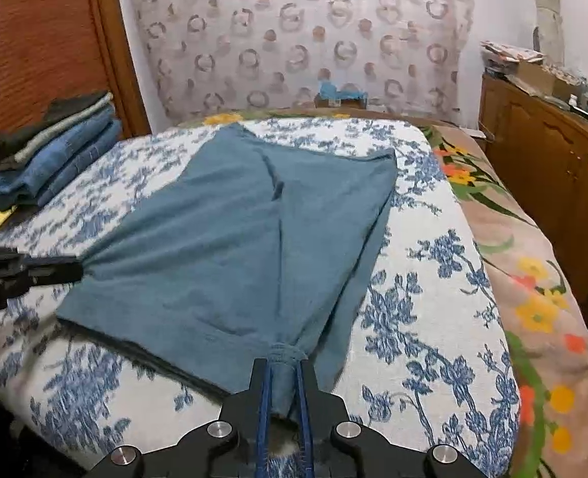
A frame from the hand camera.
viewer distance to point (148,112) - 6.8 feet
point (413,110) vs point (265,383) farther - Point (413,110)
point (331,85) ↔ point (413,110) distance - 1.8 feet
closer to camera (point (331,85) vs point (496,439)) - Point (496,439)
